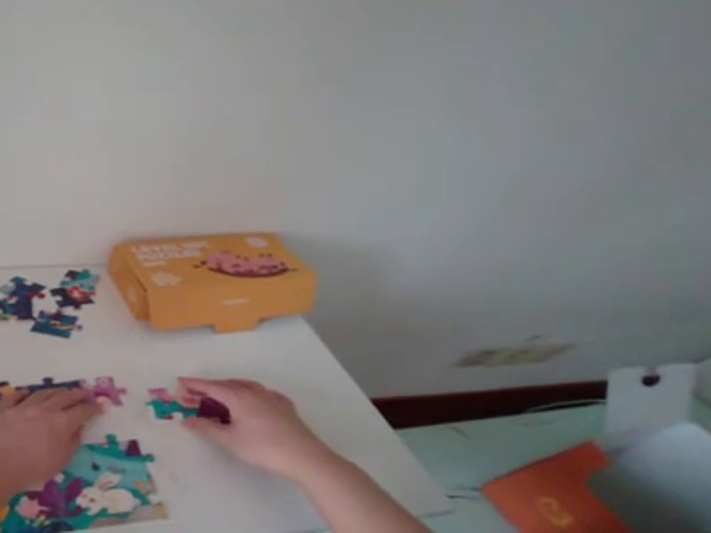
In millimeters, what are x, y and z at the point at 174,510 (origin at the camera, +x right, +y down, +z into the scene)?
(-131, 273, 440)

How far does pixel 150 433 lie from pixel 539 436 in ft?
2.77

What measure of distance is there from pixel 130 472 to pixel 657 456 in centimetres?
64.2

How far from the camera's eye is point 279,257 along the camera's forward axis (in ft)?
2.46

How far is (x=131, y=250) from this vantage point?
0.66 m

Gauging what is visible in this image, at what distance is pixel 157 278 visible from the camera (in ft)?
2.03

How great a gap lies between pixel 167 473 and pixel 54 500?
0.11m

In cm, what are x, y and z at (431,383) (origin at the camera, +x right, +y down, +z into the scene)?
(15.4, 34.5, 142.0)

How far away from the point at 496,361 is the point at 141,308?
108.0cm

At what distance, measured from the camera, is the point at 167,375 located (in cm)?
56.3

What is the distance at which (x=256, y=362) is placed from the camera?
634 mm

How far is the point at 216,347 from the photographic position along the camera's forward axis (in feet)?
2.07

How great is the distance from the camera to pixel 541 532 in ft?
2.86

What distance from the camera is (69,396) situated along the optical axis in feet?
1.46

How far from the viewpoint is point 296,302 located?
73.6 centimetres

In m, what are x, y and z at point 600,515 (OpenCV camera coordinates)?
(0.272, 0.408, 0.867)
